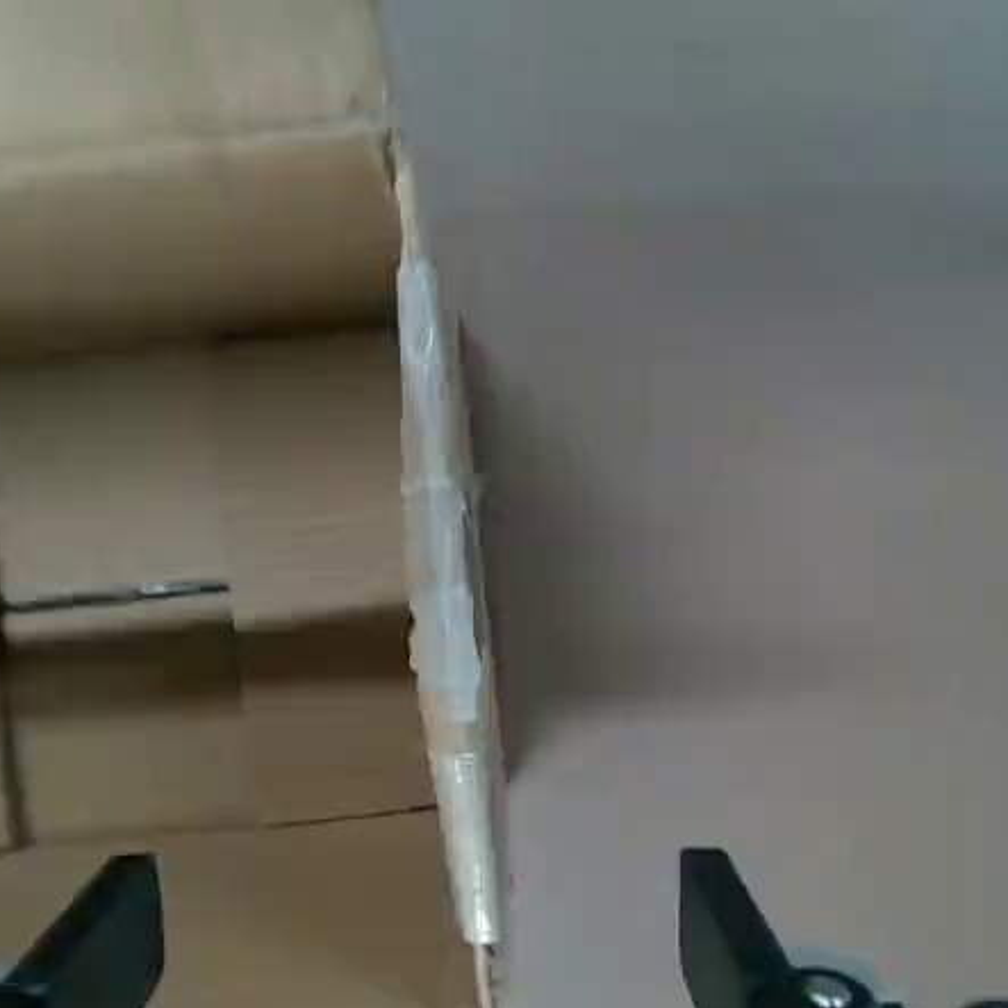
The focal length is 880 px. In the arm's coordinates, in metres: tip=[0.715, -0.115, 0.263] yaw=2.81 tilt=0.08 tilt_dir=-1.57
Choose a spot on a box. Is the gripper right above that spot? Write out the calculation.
Box: pixel (112, 540)
Where the gripper would land: (448, 764)
Gap right in the picture ≈ -0.167 m
Gap up in the picture ≈ 0.049 m
Picture right, in the arm's axes = (cos(yaw), sin(yaw)) = (cos(2.81), sin(2.81)) = (-0.946, 0.326)
Picture up, in the arm's axes = (-sin(yaw), cos(yaw)) = (-0.326, -0.946)
Move = gap right × picture right + gap up × picture up = -0.167 × (-0.946, 0.326) + 0.049 × (-0.326, -0.946) = (0.142, -0.101) m
New position = tip + move = (0.715, -0.115) + (0.142, -0.101) = (0.857, -0.216) m
Length of the move = √(0.142² + (-0.101)²) = 0.174 m
Lined up (within 0.02 m)? 0.174 ≥ 0.02, so no
